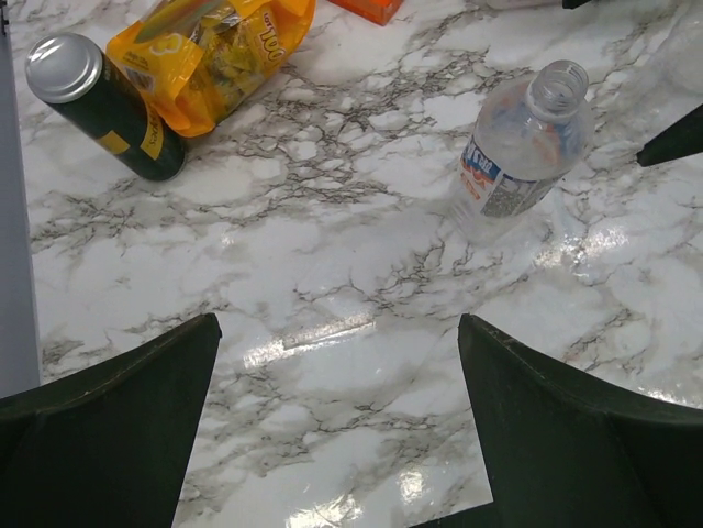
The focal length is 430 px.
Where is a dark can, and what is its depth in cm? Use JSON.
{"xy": [71, 76], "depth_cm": 29.8}
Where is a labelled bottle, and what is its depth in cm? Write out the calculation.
Position in the image: (533, 132)
Endpoints: (481, 111), (555, 183)
Span in pixels = √((555 − 481)² + (183 − 111)²) = 103 px
Physical span ≈ 6.5 cm
Depth = focal length × physical span / span in pixels = 430 × 6.5 / 103 = 27.1 cm
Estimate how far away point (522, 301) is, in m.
0.393
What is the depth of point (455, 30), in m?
0.468
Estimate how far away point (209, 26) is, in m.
0.367
